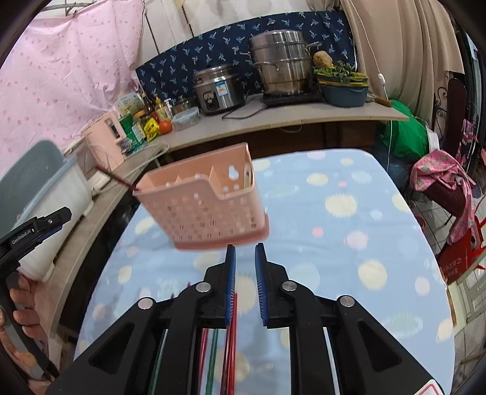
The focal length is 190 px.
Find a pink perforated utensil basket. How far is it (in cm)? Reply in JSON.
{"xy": [203, 199], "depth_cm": 25.0}
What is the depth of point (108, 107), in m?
0.802
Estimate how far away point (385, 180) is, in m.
0.324
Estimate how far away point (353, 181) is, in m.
0.349
